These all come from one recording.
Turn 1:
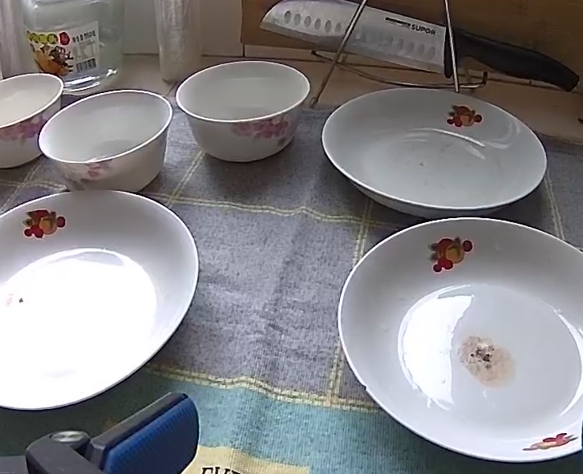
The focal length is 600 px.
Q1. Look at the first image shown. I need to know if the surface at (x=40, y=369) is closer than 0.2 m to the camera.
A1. No

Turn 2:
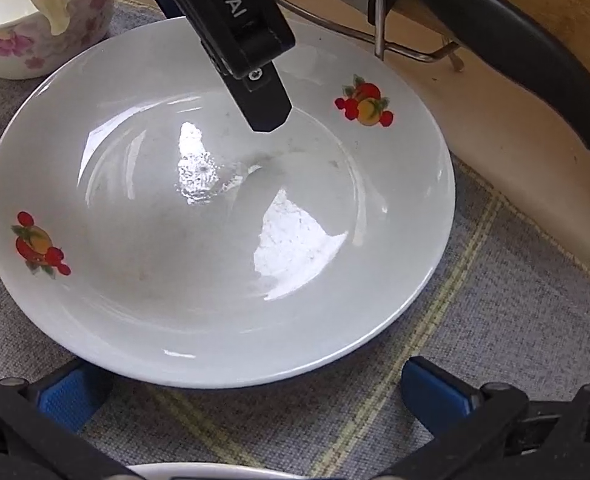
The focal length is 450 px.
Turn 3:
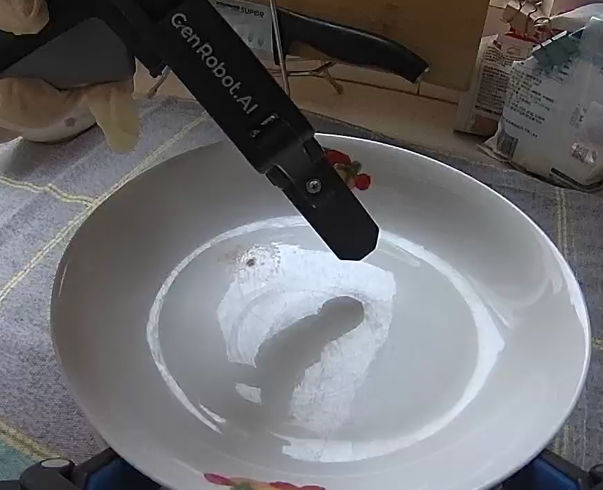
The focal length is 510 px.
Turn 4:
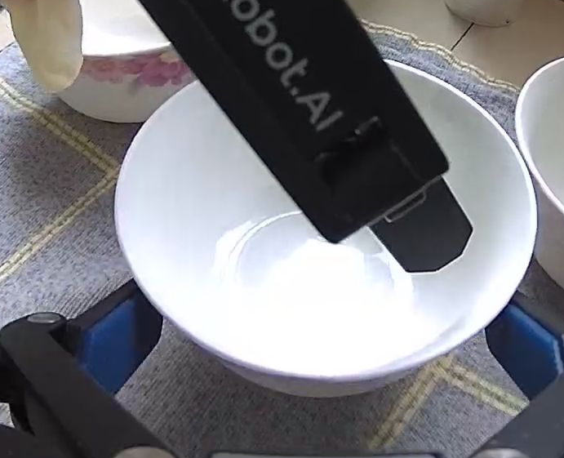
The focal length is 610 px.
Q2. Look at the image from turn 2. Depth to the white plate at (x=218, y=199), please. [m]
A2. 0.185 m

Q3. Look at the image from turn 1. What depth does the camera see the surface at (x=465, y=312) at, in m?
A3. 0.367 m

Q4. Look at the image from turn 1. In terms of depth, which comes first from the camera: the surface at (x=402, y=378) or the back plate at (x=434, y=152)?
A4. The surface at (x=402, y=378)

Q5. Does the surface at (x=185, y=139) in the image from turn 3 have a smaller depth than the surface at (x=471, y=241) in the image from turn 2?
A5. No

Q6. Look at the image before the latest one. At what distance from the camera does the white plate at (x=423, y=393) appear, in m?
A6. 0.148 m

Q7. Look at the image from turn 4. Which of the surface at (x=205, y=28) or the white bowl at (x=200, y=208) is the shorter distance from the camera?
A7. The surface at (x=205, y=28)

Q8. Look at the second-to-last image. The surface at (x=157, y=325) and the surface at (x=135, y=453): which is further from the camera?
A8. The surface at (x=157, y=325)

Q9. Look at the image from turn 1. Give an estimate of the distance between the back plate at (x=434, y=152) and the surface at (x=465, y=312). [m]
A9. 0.184 m

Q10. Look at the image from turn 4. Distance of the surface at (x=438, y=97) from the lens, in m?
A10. 0.159 m

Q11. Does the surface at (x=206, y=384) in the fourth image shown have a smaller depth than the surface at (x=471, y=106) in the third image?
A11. Yes

